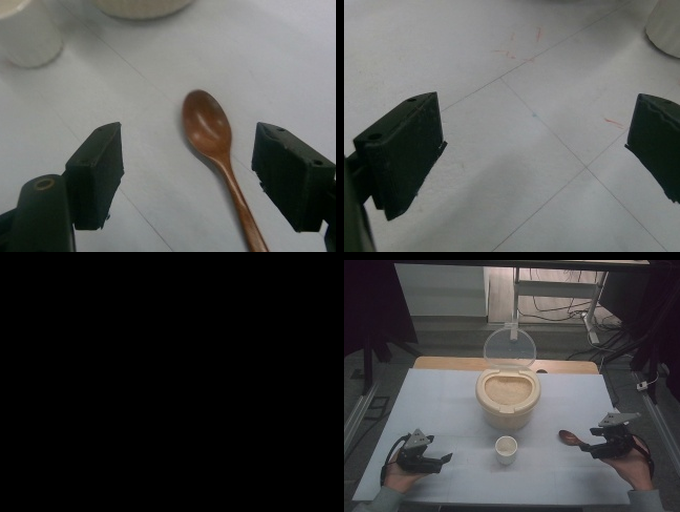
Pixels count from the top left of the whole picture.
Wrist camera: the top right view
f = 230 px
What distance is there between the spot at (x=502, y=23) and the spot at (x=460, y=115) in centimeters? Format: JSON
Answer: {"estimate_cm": 10.2}
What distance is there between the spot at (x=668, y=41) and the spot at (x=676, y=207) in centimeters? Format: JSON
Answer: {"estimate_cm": 13.1}
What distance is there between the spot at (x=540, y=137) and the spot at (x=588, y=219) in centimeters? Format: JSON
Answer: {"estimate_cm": 5.8}
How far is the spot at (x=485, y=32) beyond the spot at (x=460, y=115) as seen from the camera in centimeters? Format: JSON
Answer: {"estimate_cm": 4.1}
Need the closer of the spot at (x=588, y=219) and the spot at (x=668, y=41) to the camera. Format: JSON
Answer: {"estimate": "spot at (x=588, y=219)"}
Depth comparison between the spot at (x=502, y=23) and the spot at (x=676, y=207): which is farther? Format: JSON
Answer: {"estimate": "spot at (x=502, y=23)"}
